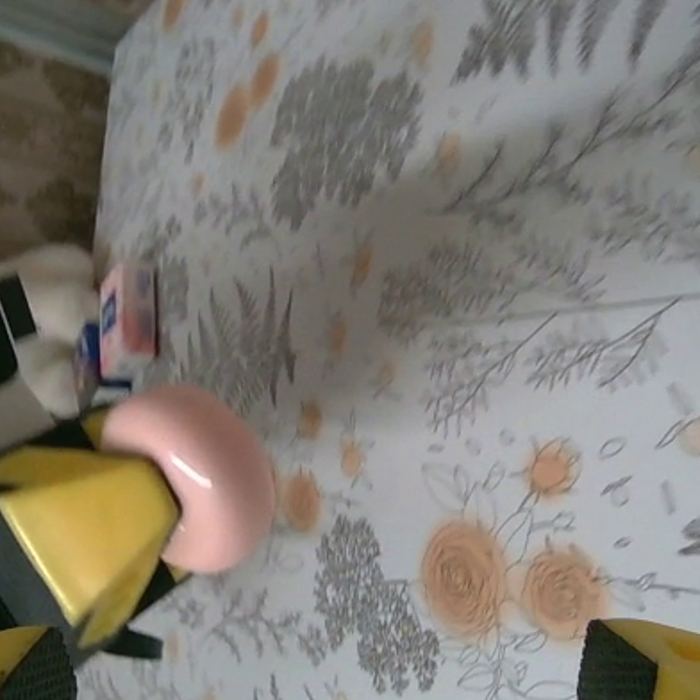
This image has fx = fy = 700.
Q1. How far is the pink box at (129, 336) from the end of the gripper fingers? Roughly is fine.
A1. roughly 0.43 m

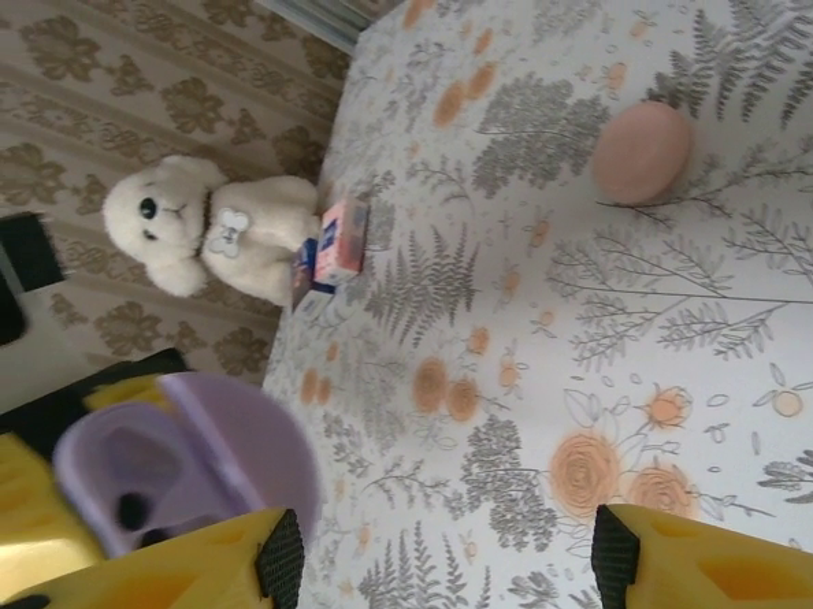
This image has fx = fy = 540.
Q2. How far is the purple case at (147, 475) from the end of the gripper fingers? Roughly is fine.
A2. roughly 0.06 m

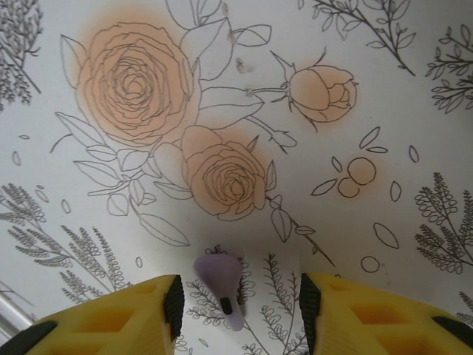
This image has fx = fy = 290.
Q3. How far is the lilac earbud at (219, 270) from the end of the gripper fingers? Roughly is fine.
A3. roughly 0.01 m

